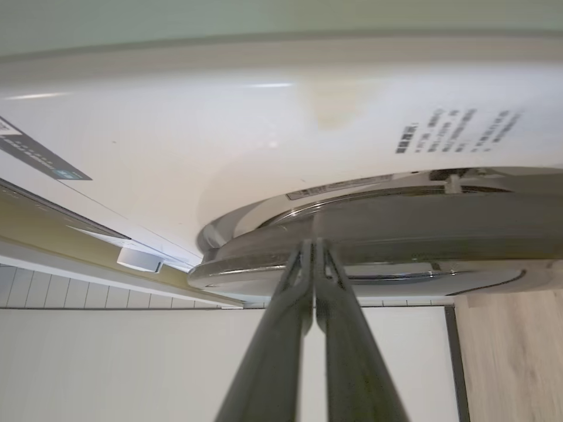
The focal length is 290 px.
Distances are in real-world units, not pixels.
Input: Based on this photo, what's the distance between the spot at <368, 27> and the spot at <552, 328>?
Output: I'd say 89 centimetres.
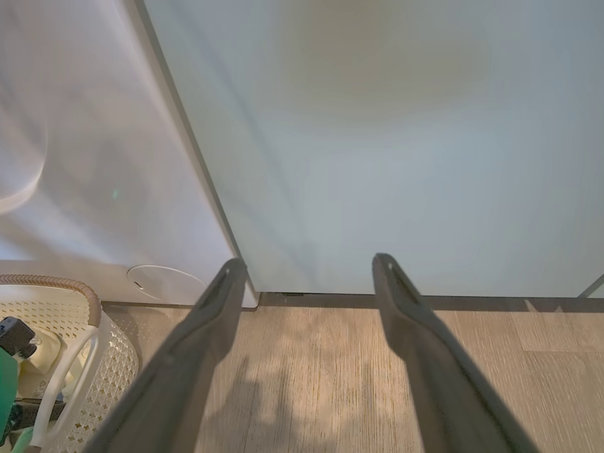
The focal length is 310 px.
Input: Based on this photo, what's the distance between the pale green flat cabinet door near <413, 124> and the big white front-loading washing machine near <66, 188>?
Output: I'd say 30 centimetres.
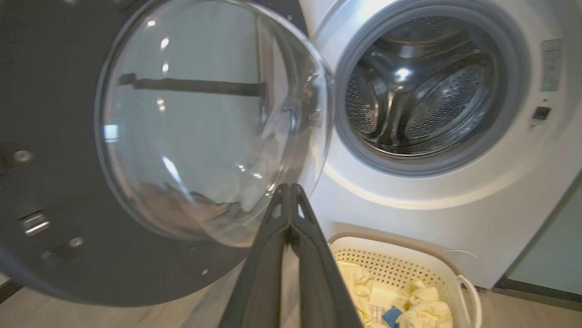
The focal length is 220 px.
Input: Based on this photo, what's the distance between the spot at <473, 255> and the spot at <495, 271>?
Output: I'd say 7 centimetres.
